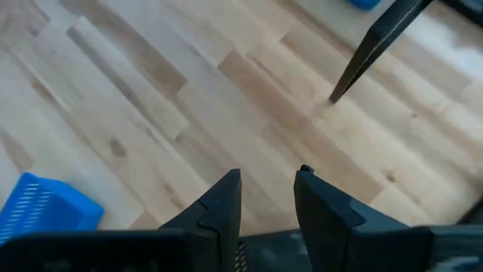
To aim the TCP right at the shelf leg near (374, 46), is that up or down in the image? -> Up
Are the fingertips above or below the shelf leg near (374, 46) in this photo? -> Below
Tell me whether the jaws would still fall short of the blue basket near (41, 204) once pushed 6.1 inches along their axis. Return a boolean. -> True
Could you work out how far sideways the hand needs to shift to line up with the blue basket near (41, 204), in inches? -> Left: 12.8 inches
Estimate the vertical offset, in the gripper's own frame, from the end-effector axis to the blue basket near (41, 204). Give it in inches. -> Down: 6.8 inches
